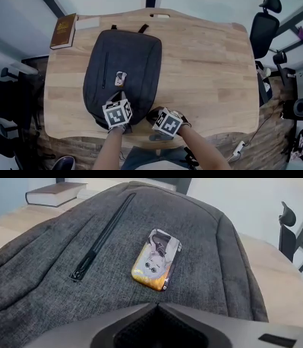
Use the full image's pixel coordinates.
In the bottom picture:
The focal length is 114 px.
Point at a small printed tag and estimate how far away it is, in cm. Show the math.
Position in the image: (157, 261)
Edges: (141, 251), (171, 267)
Span in pixels = sqrt((171 - 141)^2 + (267 - 251)^2) = 34 px
Physical span: about 4.0 cm
Distance = focal length * physical span / span in pixels = 114 * 4.0 / 34 = 13.4 cm
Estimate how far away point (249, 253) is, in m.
0.355
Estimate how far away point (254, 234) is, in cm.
84.6
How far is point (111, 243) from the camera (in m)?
0.135
